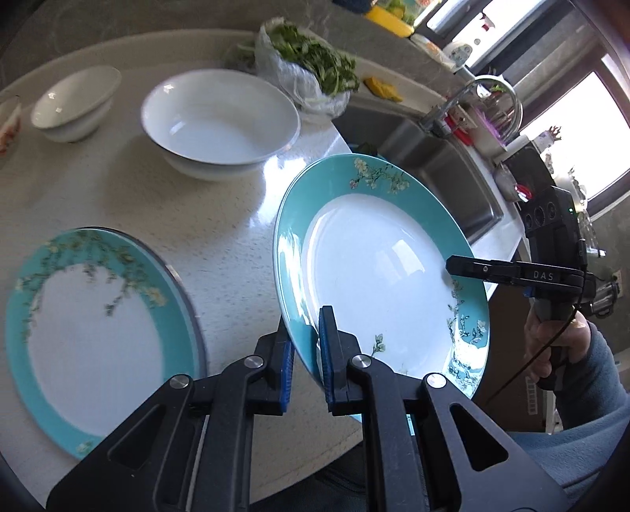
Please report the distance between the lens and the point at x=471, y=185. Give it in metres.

0.854 m.

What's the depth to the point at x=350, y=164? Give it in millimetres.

173 mm.

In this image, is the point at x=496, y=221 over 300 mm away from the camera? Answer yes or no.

Yes.

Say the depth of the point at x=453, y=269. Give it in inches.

7.7 in.

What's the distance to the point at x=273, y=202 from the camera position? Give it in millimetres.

283 mm.

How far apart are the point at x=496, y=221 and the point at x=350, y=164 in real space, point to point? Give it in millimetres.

889 mm.

